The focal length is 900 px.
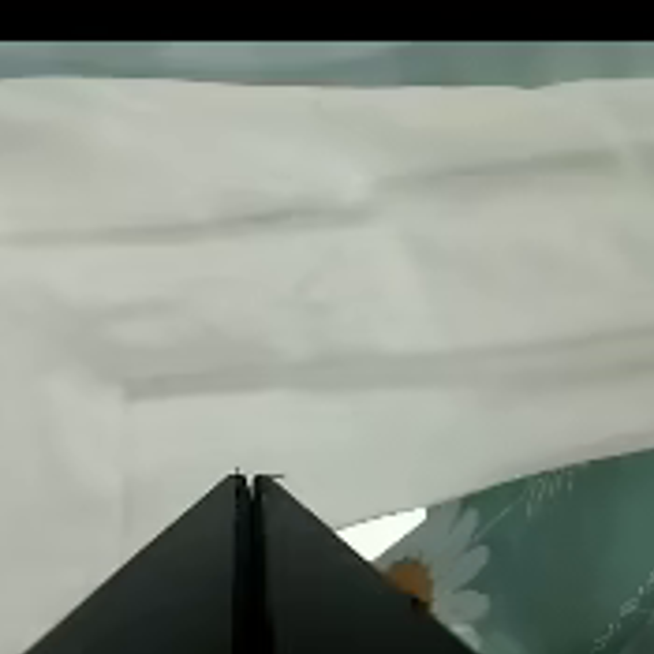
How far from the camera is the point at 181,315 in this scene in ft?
1.03

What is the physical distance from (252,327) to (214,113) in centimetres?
7.8

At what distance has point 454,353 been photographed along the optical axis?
1.375 feet

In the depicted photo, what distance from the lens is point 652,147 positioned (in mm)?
543

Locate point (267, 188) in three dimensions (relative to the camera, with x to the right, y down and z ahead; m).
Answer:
(-0.023, -0.052, 0.342)

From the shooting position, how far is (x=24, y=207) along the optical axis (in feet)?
0.89

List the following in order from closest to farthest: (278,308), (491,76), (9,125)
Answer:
(9,125), (278,308), (491,76)

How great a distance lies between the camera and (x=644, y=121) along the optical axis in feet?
1.79

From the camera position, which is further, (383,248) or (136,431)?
(383,248)

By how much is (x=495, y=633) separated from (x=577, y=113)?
0.27m

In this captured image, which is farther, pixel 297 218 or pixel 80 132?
pixel 297 218

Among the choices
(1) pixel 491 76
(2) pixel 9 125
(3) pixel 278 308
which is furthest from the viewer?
(1) pixel 491 76

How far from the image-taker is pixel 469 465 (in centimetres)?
42.4

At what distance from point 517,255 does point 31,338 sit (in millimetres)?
261

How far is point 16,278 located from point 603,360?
0.34 meters

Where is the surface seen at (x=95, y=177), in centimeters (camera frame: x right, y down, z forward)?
(-7.5, -4.9, 29.0)

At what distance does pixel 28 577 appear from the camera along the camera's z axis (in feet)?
0.89

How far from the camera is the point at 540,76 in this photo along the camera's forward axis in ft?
1.54

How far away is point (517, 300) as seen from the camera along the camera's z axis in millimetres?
453

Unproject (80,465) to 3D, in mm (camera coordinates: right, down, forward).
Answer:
(-80, 45, 285)

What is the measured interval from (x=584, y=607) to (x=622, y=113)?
10.91 inches

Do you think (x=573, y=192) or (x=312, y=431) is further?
(x=573, y=192)

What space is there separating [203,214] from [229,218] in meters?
0.01
